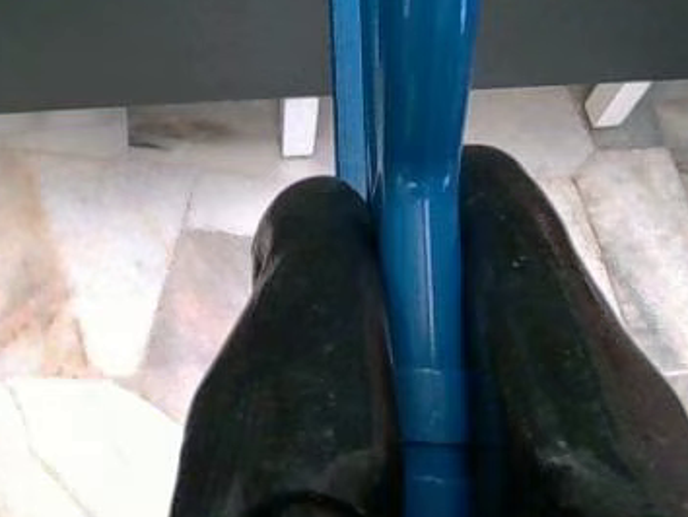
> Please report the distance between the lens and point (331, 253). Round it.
3 in.
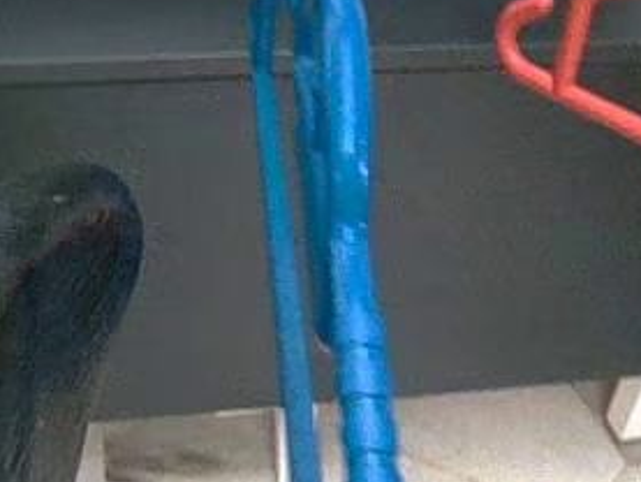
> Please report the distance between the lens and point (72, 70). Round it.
23 in.
